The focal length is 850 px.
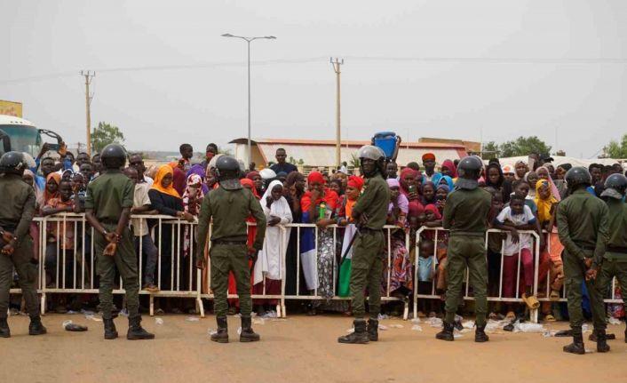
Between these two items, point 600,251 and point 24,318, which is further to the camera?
point 24,318

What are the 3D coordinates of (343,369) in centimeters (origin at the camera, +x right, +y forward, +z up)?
(28, 803, -167)

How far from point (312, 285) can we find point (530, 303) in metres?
2.88

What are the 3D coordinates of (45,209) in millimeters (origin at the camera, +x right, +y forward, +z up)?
(-3474, 11055, -230)

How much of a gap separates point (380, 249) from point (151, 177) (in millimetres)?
4679

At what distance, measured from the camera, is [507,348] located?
9312mm

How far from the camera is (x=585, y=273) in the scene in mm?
9094

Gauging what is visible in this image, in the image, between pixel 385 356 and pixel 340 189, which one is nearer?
pixel 385 356

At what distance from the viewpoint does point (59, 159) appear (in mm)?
18422

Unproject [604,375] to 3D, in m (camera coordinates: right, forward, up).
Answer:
(2.72, 7.97, -1.72)

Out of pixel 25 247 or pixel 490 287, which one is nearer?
pixel 25 247

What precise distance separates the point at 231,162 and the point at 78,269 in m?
3.22

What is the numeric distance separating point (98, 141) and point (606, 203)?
72686 mm

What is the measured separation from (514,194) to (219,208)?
4035 mm

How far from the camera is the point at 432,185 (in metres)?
11.7

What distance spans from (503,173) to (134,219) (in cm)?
556

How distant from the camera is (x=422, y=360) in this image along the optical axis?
336 inches

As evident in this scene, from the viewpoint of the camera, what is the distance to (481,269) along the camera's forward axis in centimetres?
971

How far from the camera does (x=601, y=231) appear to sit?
9.03 metres

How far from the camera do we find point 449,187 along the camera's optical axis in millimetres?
12234

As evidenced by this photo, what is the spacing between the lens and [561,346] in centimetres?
957
